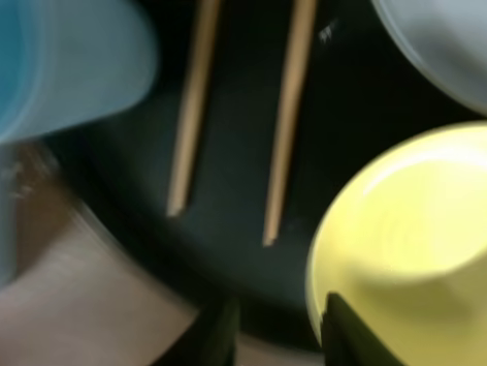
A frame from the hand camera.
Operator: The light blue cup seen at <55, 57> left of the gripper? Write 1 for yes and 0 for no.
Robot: 1
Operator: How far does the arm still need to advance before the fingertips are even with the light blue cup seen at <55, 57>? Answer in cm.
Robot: 2.3
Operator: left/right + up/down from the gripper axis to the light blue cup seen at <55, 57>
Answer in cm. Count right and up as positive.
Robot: [-6.0, 6.5]
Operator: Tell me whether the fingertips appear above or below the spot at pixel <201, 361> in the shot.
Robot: above
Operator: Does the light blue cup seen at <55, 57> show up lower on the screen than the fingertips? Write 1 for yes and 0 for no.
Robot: 0
